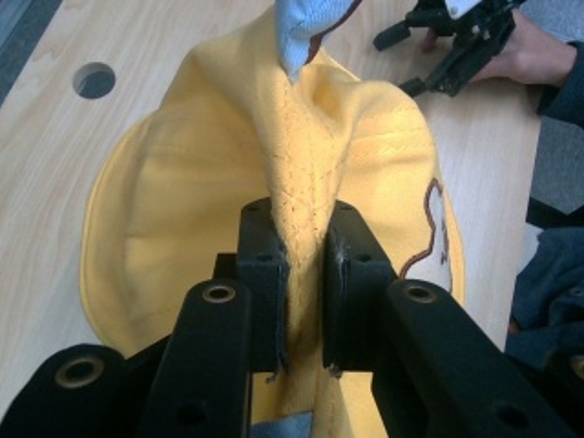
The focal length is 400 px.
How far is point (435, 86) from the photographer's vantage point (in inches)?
17.31

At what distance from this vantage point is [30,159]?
0.41 metres

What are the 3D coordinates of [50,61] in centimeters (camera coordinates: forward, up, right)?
(44.8, 19.0, -29.0)

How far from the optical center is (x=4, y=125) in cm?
42.0

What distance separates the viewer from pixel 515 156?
0.48 meters

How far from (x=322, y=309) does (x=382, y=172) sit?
0.228 feet

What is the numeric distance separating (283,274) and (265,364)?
0.02 meters

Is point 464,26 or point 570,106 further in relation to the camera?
point 570,106

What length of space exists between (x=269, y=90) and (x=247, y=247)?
0.129 ft

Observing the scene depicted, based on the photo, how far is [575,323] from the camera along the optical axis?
0.45 metres

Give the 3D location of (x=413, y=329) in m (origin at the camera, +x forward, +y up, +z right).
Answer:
(0.065, -0.018, 0.019)

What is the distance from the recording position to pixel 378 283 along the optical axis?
0.08m

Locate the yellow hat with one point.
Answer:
[174, 183]

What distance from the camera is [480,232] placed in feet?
1.48

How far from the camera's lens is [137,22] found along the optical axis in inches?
18.77

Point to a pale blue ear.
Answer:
(311, 31)

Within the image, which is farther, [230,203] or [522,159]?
[522,159]

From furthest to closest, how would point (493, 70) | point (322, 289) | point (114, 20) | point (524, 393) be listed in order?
point (114, 20), point (493, 70), point (322, 289), point (524, 393)
